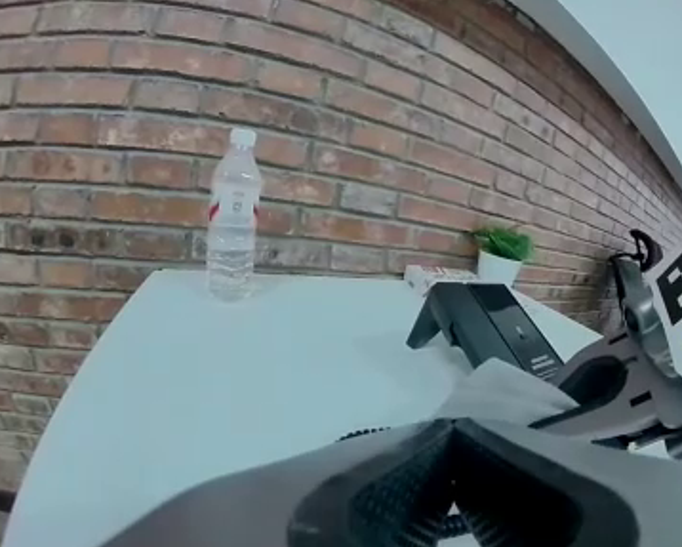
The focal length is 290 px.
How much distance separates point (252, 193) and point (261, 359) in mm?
210

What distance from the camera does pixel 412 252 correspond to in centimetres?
61.9

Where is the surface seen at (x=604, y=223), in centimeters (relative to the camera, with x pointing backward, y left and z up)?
(-78.0, -98.1, 20.7)

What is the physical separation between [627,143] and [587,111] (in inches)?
13.54

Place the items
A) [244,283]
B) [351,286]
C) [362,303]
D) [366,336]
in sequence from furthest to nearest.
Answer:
[351,286]
[362,303]
[244,283]
[366,336]

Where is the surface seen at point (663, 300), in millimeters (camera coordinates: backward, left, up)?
(-88, -167, -14)

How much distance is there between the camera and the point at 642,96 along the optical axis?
460 millimetres

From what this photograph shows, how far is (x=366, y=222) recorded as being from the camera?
57.3cm

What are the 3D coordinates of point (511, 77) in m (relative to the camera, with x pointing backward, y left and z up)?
(-0.527, -0.367, 0.485)

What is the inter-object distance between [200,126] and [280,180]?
6.25 inches

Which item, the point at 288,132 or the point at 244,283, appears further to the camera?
the point at 288,132

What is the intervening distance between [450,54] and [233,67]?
1.360 ft

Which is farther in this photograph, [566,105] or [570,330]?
[566,105]

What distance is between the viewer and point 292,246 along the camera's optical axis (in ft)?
1.822

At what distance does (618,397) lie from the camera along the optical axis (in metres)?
0.105

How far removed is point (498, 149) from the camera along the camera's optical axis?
0.584 meters

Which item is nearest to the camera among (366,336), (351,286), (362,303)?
(366,336)

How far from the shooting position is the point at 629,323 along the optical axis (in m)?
0.116

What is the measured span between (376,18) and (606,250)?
3.822 feet

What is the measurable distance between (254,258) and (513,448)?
52.5cm

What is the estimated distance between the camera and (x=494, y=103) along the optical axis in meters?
0.543

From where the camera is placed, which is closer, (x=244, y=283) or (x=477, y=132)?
(x=244, y=283)

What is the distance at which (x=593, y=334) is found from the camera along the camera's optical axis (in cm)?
43.3
